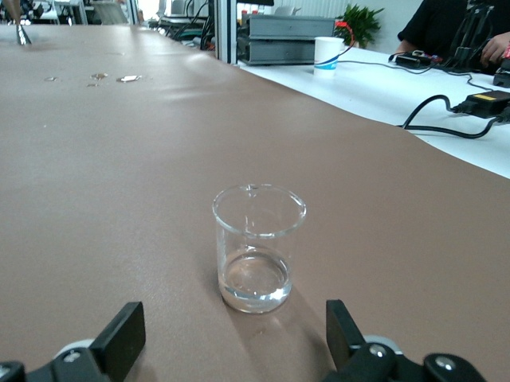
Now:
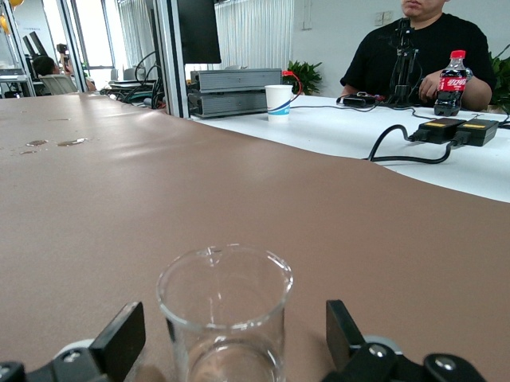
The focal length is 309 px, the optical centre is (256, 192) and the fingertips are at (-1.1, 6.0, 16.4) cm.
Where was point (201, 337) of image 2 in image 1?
[235, 248]
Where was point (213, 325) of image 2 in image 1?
[248, 231]
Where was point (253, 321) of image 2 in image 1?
[274, 234]
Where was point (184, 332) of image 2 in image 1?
[226, 238]
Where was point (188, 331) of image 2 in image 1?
[230, 234]
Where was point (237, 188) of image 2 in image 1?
[273, 139]
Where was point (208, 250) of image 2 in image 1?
[248, 186]
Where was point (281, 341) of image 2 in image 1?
[292, 257]
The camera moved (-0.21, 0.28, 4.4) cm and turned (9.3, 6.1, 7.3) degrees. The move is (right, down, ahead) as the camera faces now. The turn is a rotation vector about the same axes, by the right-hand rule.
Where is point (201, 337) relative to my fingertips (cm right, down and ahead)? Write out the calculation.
Same point in image 1: (235, 248)
Lens distortion: small
Without the rotation = (235, 248) rotated by (-9.3, -6.1, -7.3) degrees = (211, 307)
Parallax in y = 307 - 337 = -30 px
Pixels from centre = 307 - 192 = 115 px
Depth = (focal length × move down - pixels from centre × move ahead) / parallax = (309 × 0.28 - 115 × 4.4) / (-30) = (86.52 - 506) / (-30) = -419.48 / (-30) = 14.0 cm
Right of the camera = (x - centre x) × depth / focal length = (201 - 256) × 14.0 / 309 = -2.5 cm
Down from the camera = (y - centre y) × depth / focal length = (337 - 192) × 14.0 / 309 = 6.6 cm
Offset = (right, down, depth) - fingertips = (-2.5, 6.6, 14.0) - (-1.1, 6.0, 16.4) = (-1.4, 0.6, -2.4) cm
If I closed now, would that point be between the fingertips? yes
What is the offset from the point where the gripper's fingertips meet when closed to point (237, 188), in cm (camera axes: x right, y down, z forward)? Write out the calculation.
Same point in image 1: (273, 139)
Lens distortion: small
Without the rotation = (273, 139) rotated by (-9.3, -6.1, -7.3) degrees = (236, 190)
Parallax in y = 190 - 188 = 2 px, too small to triangulate
Depth by eye ≈ 34.2 cm
Right of the camera = (x - centre x) × depth / focal length = (237 - 256) × 34.2 / 309 = -2.1 cm
Down from the camera = (y - centre y) × depth / focal length = (188 - 192) × 34.2 / 309 = -0.4 cm
Offset = (right, down, depth) - fingertips = (-2.1, -0.4, 34.2) - (-1.1, 6.0, 16.4) = (-1.0, -6.4, 17.8) cm
If I closed now, would that point be between the fingertips? no
